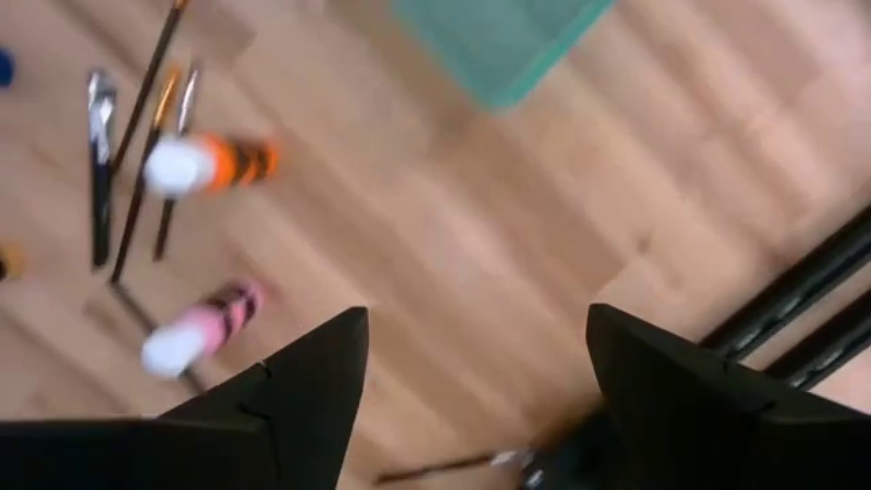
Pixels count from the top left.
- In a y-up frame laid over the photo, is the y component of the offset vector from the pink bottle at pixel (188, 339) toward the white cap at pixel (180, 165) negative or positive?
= positive
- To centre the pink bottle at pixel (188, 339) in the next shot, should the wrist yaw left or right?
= left
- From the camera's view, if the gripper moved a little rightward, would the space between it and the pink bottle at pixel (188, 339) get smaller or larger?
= larger
